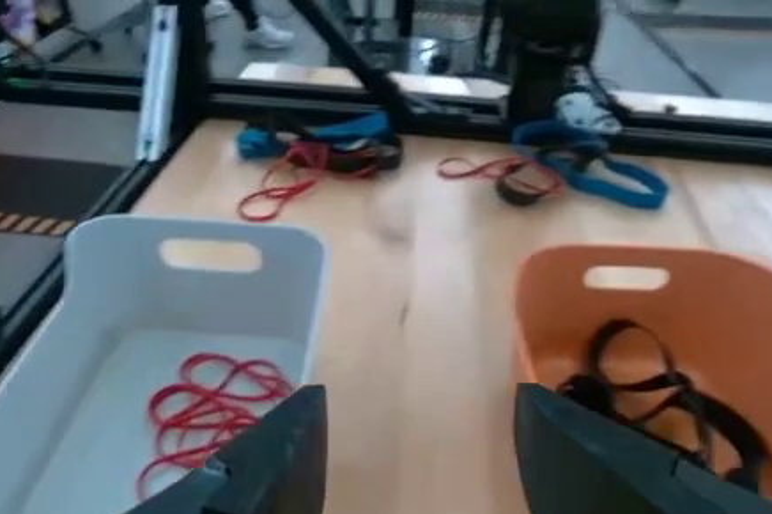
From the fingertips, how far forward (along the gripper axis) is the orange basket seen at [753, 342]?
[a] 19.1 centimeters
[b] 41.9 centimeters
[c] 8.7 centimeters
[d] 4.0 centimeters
a
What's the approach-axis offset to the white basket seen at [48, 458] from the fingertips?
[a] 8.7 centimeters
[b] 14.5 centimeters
b
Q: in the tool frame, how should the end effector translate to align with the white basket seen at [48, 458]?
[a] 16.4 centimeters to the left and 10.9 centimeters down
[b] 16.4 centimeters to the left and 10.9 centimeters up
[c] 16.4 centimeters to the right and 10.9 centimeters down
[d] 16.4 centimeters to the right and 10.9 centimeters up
a
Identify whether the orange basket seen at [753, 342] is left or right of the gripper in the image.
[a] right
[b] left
a
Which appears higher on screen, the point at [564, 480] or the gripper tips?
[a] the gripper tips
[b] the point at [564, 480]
a
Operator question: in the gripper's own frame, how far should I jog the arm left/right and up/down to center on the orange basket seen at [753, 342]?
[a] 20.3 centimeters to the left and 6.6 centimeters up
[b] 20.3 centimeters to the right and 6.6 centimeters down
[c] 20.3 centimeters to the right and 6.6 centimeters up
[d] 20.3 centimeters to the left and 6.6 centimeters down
b
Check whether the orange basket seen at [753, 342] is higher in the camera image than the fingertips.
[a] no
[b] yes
b
